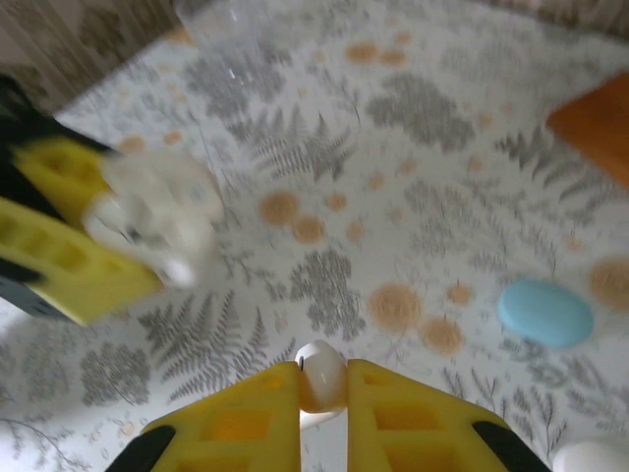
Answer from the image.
Between point (28, 230) and the white earbud at pixel (321, 376), the lens is nearest to the white earbud at pixel (321, 376).
Of point (506, 82) and point (394, 325), the one with the larger depth is point (506, 82).
Depth-wise, point (278, 69) exceeds point (434, 414) by 415 mm.
Measured from the camera, point (402, 295) is 314 mm away.
The picture puts point (357, 267) at a depth of 333 mm.
From the white earbud at pixel (321, 376) to point (28, 230) it is 120 mm.
The real-world distance between point (357, 267) and point (402, 295) is approximately 45 mm.
